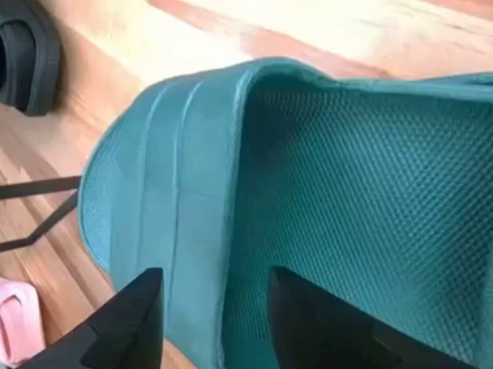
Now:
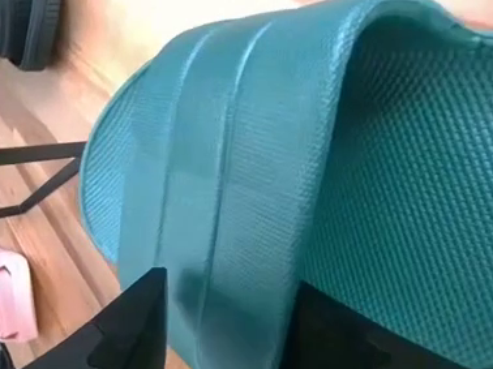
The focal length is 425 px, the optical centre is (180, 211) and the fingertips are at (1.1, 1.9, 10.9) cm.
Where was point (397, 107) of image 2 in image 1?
[296, 133]
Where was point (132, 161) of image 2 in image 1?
[117, 185]
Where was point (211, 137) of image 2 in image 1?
[169, 159]
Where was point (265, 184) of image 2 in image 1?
[204, 190]
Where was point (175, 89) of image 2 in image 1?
[145, 127]
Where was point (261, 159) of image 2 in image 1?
[200, 173]
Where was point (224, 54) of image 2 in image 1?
[175, 101]
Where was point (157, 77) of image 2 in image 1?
[133, 119]
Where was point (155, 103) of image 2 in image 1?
[132, 139]
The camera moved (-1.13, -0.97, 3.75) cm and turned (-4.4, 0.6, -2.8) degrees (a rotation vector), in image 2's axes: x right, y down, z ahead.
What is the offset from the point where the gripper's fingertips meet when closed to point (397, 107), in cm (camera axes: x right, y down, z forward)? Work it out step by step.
Match in image 1: (296, 133)
Lens distortion: small
With the camera's turn undone = (296, 133) rotated by (4.4, -0.6, 2.8) degrees = (298, 105)
Parallax in x = 298 - 397 = -99 px
Pixels from centre = 298 - 180 = 118 px
Depth = (focal length * move right - pixels from centre * move ahead) / parallax = (425 * (-1.13) - 118 * 3.75) / (-99) = (-480.25 - 442.5) / (-99) = -922.75 / (-99) = 9.3 cm
Right of the camera = (x - centre x) * depth / focal length = (397 - 180) * 9.3 / 425 = 4.7 cm
Down from the camera = (y - centre y) * depth / focal length = (107 - 211) * 9.3 / 425 = -2.3 cm
Offset = (right, down, depth) - fingertips = (4.7, -2.3, 9.3) - (1.1, 1.9, 10.9) = (3.6, -4.2, -1.6) cm
Would the fingertips close on that exact spot? no
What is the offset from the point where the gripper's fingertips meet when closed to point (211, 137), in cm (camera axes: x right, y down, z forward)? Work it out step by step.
Match in image 1: (169, 159)
Lens distortion: small
With the camera's turn undone = (169, 159) rotated by (4.4, -0.6, 2.8) degrees = (168, 125)
Parallax in x = 168 - 211 = -43 px
Pixels from centre = 168 - 180 = -12 px
Depth = (focal length * move right - pixels from centre * move ahead) / parallax = (425 * (-1.13) - (-12) * 3.75) / (-43) = (-480.25 - (-45)) / (-43) = -435.25 / (-43) = 10.1 cm
Right of the camera = (x - centre x) * depth / focal length = (211 - 180) * 10.1 / 425 = 0.7 cm
Down from the camera = (y - centre y) * depth / focal length = (137 - 211) * 10.1 / 425 = -1.8 cm
Offset = (right, down, depth) - fingertips = (0.7, -1.8, 10.1) - (1.1, 1.9, 10.9) = (-0.4, -3.7, -0.8) cm
Would the fingertips close on that exact spot? no
